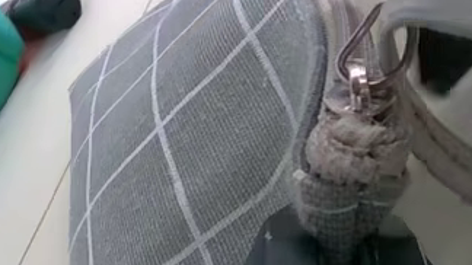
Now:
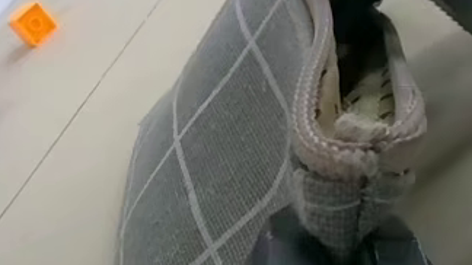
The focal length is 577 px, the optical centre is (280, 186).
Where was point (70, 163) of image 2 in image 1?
hidden
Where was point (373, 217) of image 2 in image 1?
on the gripper
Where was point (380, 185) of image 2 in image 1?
on the gripper
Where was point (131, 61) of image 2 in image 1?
out of view
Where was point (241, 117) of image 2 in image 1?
moved
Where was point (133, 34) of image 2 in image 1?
out of view
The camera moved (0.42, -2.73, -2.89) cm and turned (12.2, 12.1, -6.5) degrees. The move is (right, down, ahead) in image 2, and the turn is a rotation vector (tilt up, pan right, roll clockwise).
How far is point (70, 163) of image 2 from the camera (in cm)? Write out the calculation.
Match in image 1: hidden, so can't triangulate
Depth ≈ 34.1 cm
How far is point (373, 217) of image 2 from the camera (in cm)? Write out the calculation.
Match in image 1: it moves with the camera, so can't triangulate
Depth ≈ 7.4 cm
